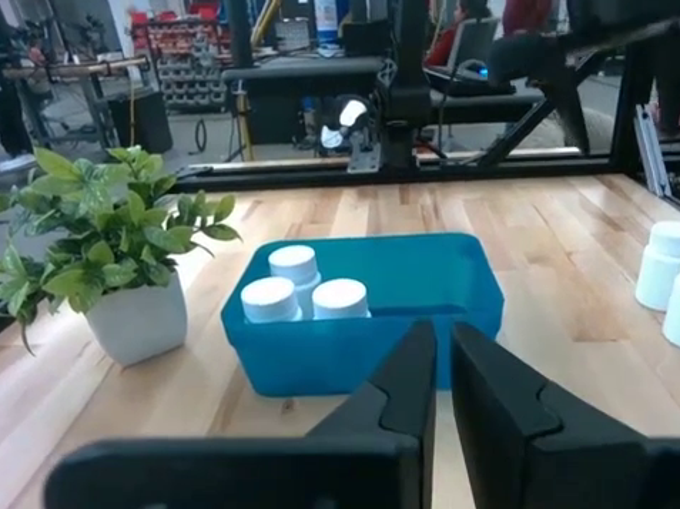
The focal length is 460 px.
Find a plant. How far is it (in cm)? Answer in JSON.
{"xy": [100, 204], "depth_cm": 29.8}
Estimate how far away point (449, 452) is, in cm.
27.5
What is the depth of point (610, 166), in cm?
78.4
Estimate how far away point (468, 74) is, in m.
1.244
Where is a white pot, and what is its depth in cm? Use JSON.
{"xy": [137, 315], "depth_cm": 34.3}
